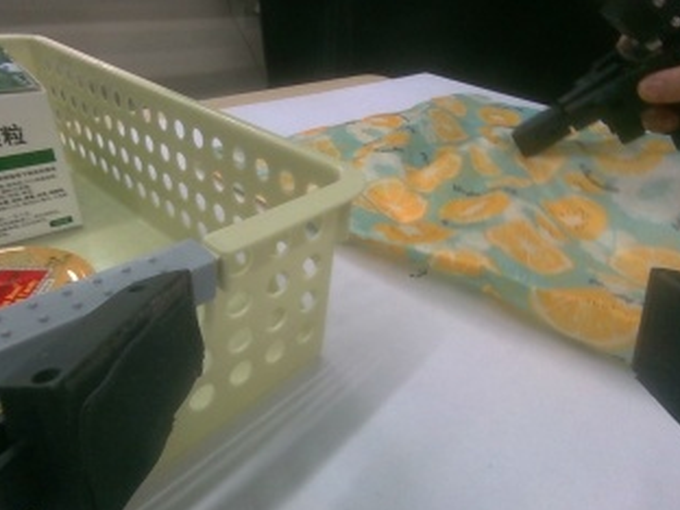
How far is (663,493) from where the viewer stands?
156 mm

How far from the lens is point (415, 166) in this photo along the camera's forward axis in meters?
0.348

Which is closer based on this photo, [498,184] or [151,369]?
[151,369]

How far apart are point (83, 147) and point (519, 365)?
11.44 inches

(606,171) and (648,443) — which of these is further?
(606,171)

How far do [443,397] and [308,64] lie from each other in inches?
58.20

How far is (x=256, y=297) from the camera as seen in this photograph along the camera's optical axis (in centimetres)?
14.9

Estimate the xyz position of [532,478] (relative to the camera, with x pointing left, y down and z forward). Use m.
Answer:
(-0.067, 0.078, 0.159)

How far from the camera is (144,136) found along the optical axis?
9.96 inches

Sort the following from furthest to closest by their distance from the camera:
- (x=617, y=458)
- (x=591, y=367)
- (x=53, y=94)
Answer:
(x=53, y=94), (x=591, y=367), (x=617, y=458)

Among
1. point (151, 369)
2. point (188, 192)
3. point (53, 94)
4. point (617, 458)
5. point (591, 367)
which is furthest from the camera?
point (53, 94)

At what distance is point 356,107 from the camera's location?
51.0cm

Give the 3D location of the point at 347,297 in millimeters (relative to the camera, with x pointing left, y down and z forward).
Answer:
(-4, 21, 236)

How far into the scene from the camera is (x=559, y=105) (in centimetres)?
34.2

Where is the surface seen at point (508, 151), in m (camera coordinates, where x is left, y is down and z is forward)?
(-0.134, -0.082, 0.366)

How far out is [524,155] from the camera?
361 mm

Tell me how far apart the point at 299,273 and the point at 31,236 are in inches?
7.08

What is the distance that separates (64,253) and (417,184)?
0.709 ft

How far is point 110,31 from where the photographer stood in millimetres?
1448

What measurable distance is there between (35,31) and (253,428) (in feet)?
5.081

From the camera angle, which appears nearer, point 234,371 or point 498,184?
point 234,371

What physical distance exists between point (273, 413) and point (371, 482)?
4.5 centimetres

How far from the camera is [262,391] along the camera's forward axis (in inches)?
7.15
